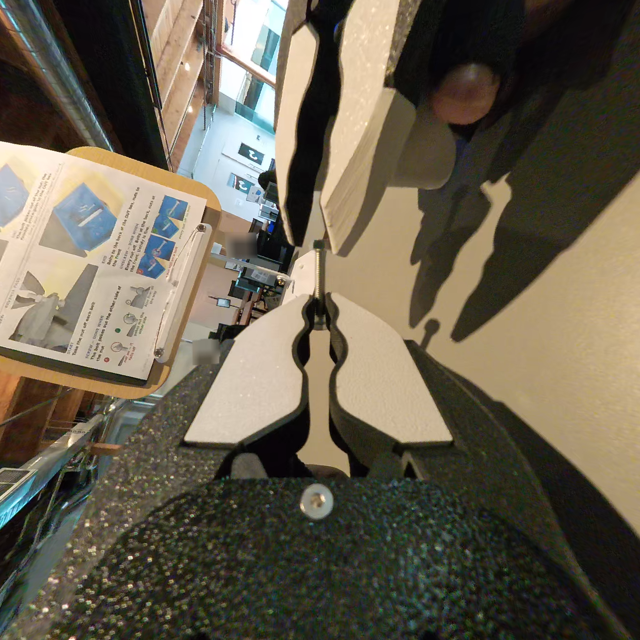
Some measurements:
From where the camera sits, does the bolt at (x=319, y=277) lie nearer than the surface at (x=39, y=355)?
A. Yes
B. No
A.
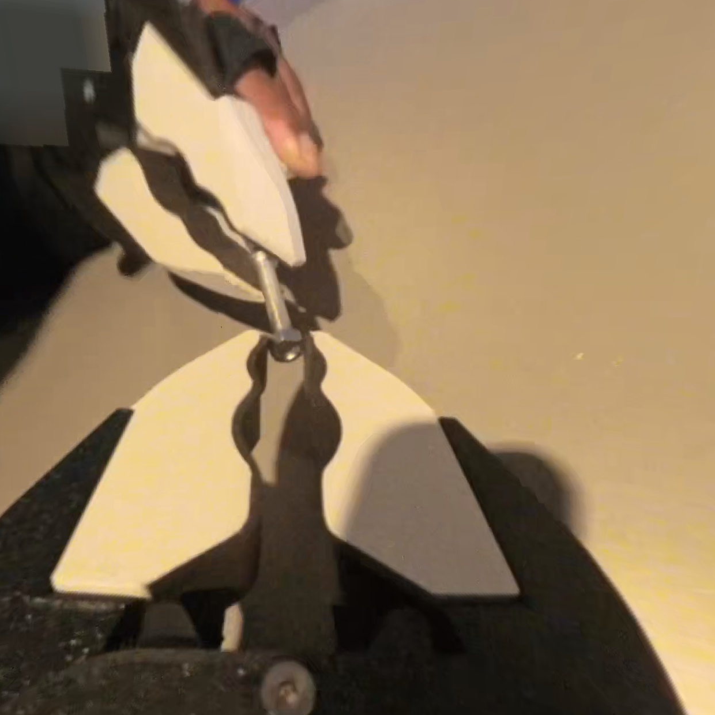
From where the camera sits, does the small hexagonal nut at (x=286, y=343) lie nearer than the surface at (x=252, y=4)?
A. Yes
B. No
A.
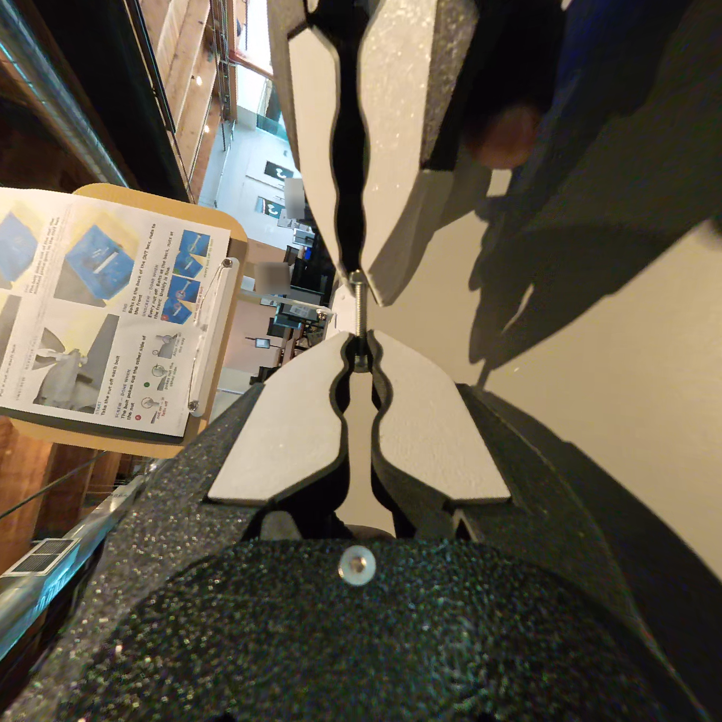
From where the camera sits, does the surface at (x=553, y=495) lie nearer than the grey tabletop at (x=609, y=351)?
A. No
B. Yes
B.
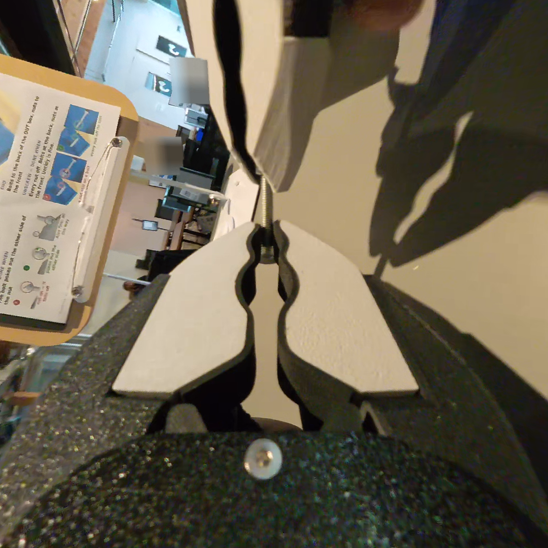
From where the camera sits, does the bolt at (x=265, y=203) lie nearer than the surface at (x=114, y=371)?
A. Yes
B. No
B.
